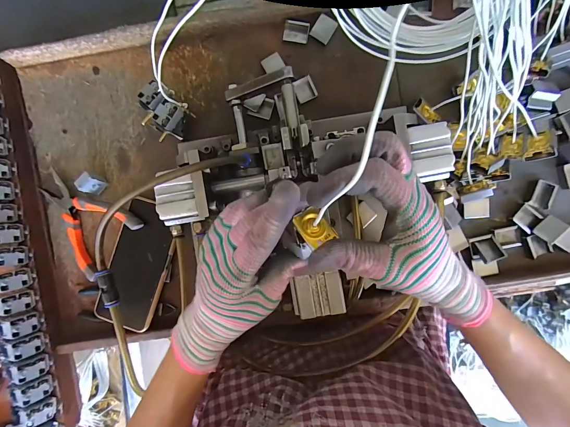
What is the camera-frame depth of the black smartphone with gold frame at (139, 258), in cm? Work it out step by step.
Edge pixels: (151, 202), (110, 322)
Real size parallel to the image plane ≈ 16.5 cm
Size in the image = √((151 − 110)² + (322 − 202)²) = 127 px
Focal length ≈ 300 px
Distance = focal length × real size / size in the image = 300 × 16.5 / 127 = 39.0 cm
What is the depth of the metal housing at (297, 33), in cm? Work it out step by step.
Edge pixels: (283, 30), (308, 34)
Real size parallel to the image plane ≈ 3.3 cm
Size in the image = √((308 − 283)² + (34 − 30)²) = 25 px
Distance = focal length × real size / size in the image = 300 × 3.3 / 25 = 39.6 cm
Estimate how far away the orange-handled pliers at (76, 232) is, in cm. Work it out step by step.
Edge pixels: (49, 167), (92, 281)
Real size parallel to the image plane ≈ 16.0 cm
Size in the image = √((92 − 49)² + (281 − 167)²) = 122 px
Distance = focal length × real size / size in the image = 300 × 16.0 / 122 = 39.3 cm
